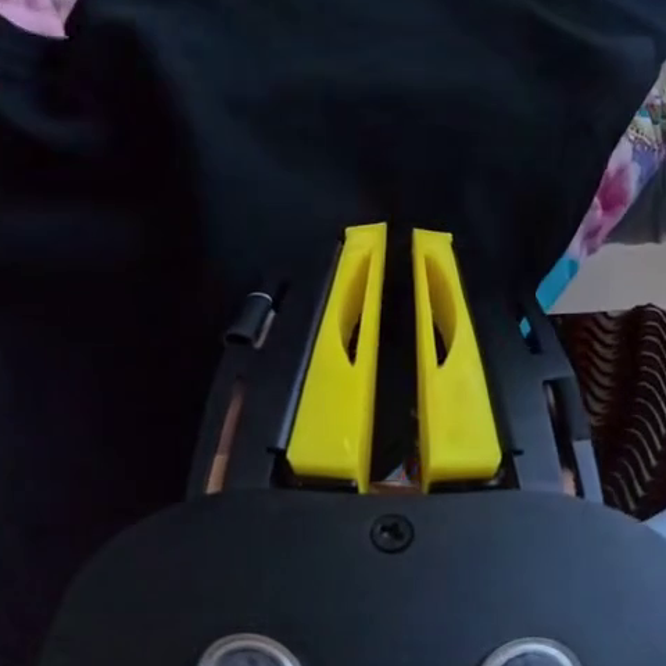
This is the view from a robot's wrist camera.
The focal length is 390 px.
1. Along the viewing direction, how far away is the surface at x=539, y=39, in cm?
About 21.8 centimeters
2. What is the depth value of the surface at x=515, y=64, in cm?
About 21.8 centimeters
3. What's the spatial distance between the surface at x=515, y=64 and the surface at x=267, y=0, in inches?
About 7.5 inches
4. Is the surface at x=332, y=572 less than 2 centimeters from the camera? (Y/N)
N
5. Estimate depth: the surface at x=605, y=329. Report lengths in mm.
About 358 millimeters
